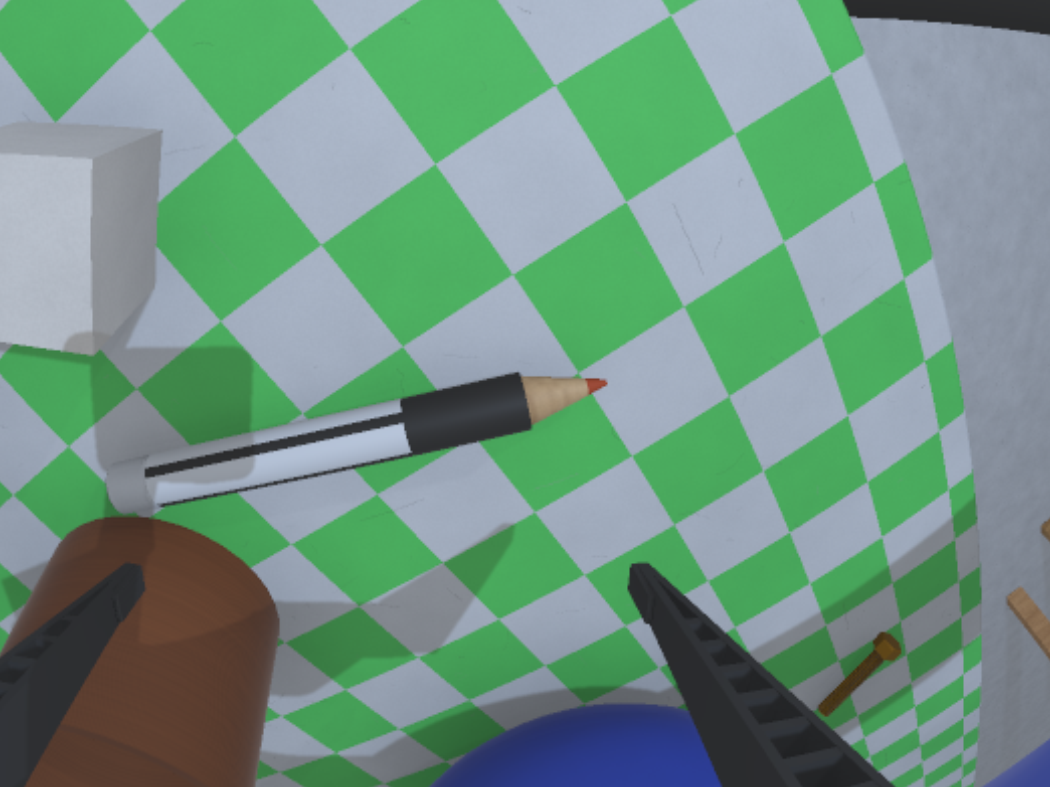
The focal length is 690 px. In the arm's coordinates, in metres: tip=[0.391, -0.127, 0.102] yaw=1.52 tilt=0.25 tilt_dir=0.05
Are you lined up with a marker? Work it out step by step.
Marker: at (342, 439)
Going straight down, the gripper lands at: (384, 462)
Error right in the picture ≈ -0.010 m
Error up in the picture ≈ 0.008 m
Picture right, in the arm's axes = (cos(yaw), sin(yaw)) = (cos(1.52), sin(1.52)) = (0.051, 0.999)
Picture up, in the arm's axes = (-sin(yaw), cos(yaw)) = (-0.999, 0.051)
Move = error right × picture right + error up × picture up = -0.010 × (0.051, 0.999) + 0.008 × (-0.999, 0.051) = (-0.009, -0.010) m
Goal = tip + move = (0.391, -0.127) + (-0.009, -0.010) = (0.382, -0.137) m
Distance to move = √((-0.009)² + (-0.010)²) = 0.013 m
Lined up (within 0.02 m)? 0.013 < 0.02, so yes
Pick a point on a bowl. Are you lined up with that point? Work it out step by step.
Bowl: at (574, 779)
Going straight down, the gripper lands at: (384, 462)
Error right in the picture ≈ 0.054 m
Error up in the picture ≈ -0.090 m
Picture right, in the arm's axes = (cos(yaw), sin(yaw)) = (cos(1.52), sin(1.52)) = (0.051, 0.999)
Picture up, in the arm's axes = (-sin(yaw), cos(yaw)) = (-0.999, 0.051)
Move = error right × picture right + error up × picture up = 0.054 × (0.051, 0.999) + (-0.090) × (-0.999, 0.051) = (0.093, 0.049) m
Goal = tip + move = (0.391, -0.127) + (0.093, 0.049) = (0.484, -0.078) m
Distance to move = √(0.093² + 0.049²) = 0.105 m
Lined up (within 0.02 m)? 0.105 ≥ 0.02, so no
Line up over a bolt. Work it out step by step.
Bolt: at (861, 671)
Going straight down, the gripper lands at: (384, 462)
Error right in the picture ≈ 0.206 m
Error up in the picture ≈ -0.131 m
Picture right, in the arm's axes = (cos(yaw), sin(yaw)) = (cos(1.52), sin(1.52)) = (0.051, 0.999)
Picture up, in the arm's axes = (-sin(yaw), cos(yaw)) = (-0.999, 0.051)
Move = error right × picture right + error up × picture up = 0.206 × (0.051, 0.999) + (-0.131) × (-0.999, 0.051) = (0.141, 0.199) m
Goal = tip + move = (0.391, -0.127) + (0.141, 0.199) = (0.532, 0.072) m
Distance to move = √(0.141² + 0.199²) = 0.244 m
Lined up before the move (within 0.02 m)? 0.244 ≥ 0.02, so no
